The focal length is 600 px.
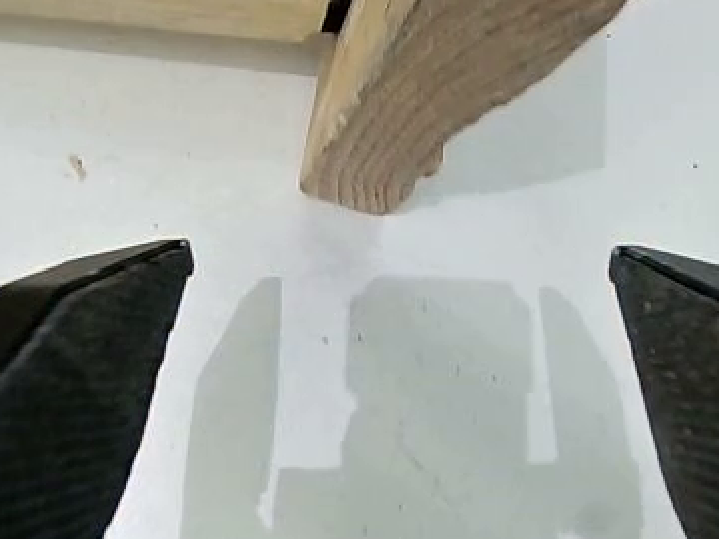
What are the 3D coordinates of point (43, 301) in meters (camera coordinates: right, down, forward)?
(-0.035, 0.003, 0.072)

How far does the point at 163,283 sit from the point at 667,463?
78mm

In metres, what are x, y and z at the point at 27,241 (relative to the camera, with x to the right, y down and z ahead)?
(-0.072, -0.006, 0.139)

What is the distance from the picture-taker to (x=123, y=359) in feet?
0.28

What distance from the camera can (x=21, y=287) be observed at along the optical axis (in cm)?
7.5

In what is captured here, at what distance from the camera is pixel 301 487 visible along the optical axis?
14.0cm

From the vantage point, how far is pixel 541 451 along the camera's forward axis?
0.492 feet

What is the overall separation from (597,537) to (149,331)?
0.12 meters

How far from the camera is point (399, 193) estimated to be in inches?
5.63

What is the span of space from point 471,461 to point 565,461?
25 millimetres

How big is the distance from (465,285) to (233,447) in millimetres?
67

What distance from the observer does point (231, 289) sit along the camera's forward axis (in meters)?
0.15

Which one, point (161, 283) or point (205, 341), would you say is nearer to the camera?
point (161, 283)

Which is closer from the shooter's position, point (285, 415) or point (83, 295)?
point (83, 295)

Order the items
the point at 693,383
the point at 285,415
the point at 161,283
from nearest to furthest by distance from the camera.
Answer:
the point at 693,383 < the point at 161,283 < the point at 285,415

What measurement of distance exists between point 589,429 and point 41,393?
0.13 meters

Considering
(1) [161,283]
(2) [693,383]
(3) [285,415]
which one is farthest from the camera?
(3) [285,415]

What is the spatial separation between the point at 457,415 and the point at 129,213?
0.299 ft

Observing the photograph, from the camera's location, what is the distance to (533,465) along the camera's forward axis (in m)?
0.15

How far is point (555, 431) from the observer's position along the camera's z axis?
0.15 metres

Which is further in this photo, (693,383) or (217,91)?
(217,91)

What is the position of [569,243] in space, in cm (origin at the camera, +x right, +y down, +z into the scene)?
(5.9, -0.7, 16.5)

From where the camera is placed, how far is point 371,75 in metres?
0.10
